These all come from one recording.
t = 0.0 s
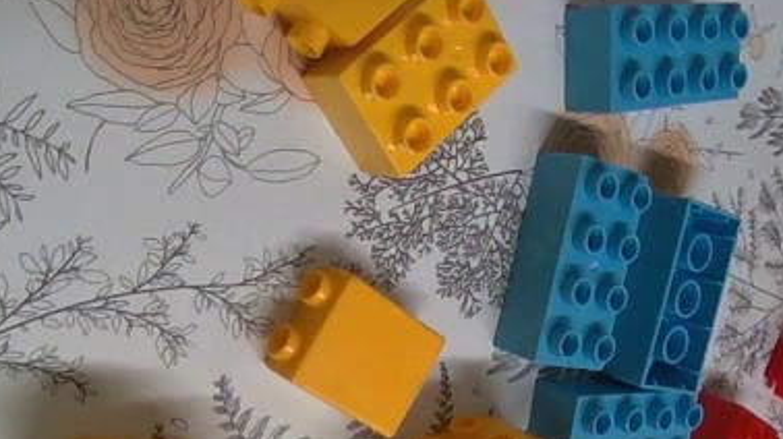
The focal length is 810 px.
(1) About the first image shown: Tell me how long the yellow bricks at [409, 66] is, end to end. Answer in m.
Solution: 0.051 m.
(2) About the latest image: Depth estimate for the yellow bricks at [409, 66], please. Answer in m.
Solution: 0.199 m.
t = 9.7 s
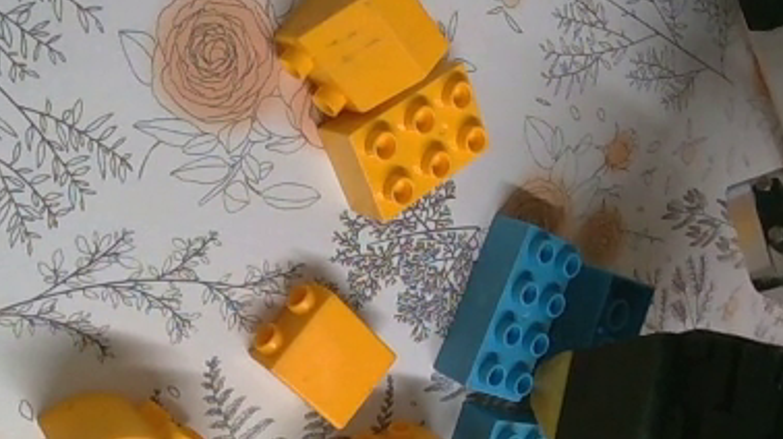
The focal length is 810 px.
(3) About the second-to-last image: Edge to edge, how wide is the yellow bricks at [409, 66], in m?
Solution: 0.033 m.
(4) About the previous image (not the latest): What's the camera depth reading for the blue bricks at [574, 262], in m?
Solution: 0.244 m.
